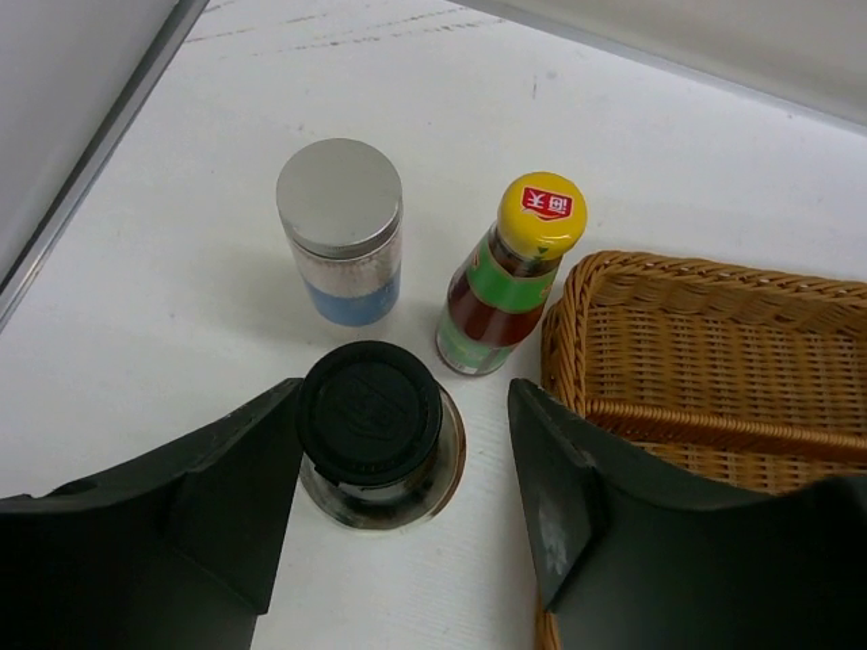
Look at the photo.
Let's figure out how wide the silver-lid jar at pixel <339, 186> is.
Somewhere near 52 millimeters.
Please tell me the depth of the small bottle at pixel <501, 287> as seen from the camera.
Roughly 235 millimeters from the viewpoint.
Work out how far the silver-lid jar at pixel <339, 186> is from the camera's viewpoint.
It's about 239 millimeters away.
